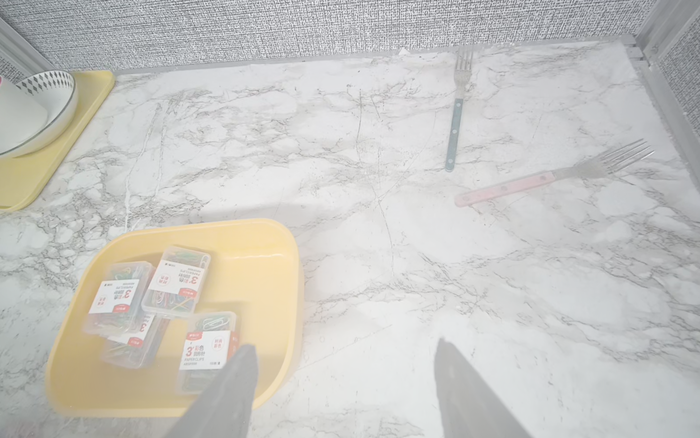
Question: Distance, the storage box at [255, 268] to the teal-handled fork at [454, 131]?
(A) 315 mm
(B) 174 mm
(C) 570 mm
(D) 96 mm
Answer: (A)

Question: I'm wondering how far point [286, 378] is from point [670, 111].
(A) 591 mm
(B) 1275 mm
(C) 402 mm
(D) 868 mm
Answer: (A)

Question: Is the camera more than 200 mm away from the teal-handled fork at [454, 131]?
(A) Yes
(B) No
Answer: (A)

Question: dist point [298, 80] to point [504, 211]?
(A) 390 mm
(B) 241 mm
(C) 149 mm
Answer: (A)

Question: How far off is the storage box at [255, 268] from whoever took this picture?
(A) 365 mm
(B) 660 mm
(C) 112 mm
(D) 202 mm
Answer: (A)

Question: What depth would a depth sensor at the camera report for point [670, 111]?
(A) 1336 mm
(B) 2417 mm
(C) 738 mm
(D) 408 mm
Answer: (D)

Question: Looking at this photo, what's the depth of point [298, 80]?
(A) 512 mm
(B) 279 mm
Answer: (A)

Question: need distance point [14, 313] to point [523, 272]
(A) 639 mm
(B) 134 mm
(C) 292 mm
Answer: (A)

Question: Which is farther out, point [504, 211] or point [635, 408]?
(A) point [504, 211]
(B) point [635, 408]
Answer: (A)

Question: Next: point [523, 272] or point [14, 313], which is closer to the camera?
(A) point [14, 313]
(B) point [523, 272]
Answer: (B)

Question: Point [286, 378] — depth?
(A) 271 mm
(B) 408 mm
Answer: (A)

